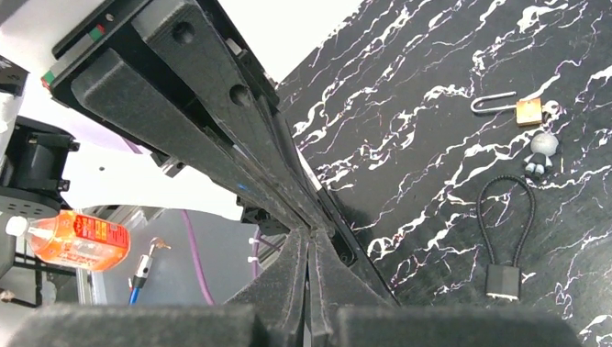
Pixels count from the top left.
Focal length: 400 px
How much further from the lens than pixel 41,173 is pixel 43,302? (Unit: m)
1.949 m behind.

From where this photo was taken, how far away is pixel 69,27? (Unit: m)
Somewhere near 0.139 m.

Please tell me the depth of pixel 495,270 as seen from the camera. (Unit: m)
I'd say 0.405 m.

Is it pixel 450,231 or pixel 342,150 that's farther from the camera?
Pixel 342,150, by depth.

What is the depth value of pixel 188,288? (Unit: m)
Around 0.676 m.

Pixel 188,288 is how far from pixel 495,270? (Unit: m)
The distance is about 0.491 m.

Please compute the straight-line distance between pixel 41,173 and pixel 69,27. (Unit: m)
Somewhere around 0.340 m.

